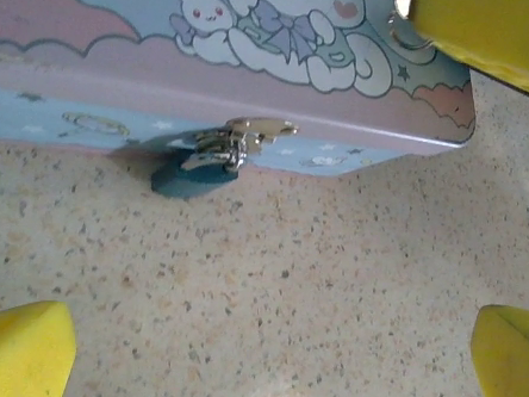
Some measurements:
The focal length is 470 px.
Depth estimate for the padlock at (195, 171), please. Measure in millimeters. No need to be exact. Answer: 158 millimetres
The gripper tips — how far from the cinnamoroll tin at (64, 2) (millimeters)? No need to be exact. Answer: 81 millimetres
From the wrist camera, does the padlock at (195, 171) show up left or right of the gripper? Answer: Left
